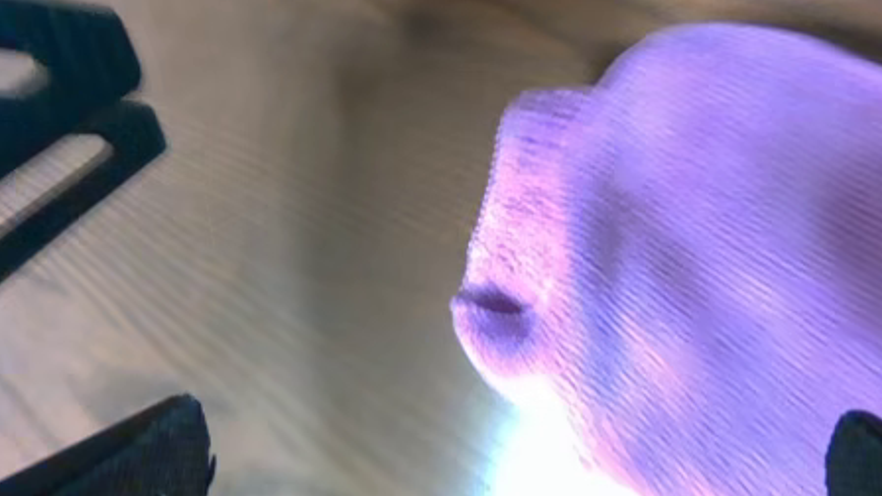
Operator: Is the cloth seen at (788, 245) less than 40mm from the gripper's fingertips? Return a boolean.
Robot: False
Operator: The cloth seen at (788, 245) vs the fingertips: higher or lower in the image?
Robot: Higher
